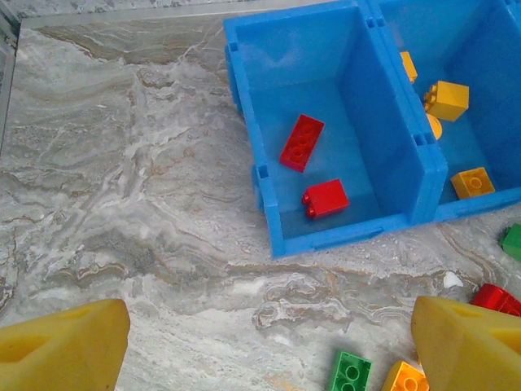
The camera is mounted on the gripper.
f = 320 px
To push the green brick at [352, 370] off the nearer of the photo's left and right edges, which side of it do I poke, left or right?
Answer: left
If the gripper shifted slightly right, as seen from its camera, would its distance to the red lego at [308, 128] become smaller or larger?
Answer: smaller
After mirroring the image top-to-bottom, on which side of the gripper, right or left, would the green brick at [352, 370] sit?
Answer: right
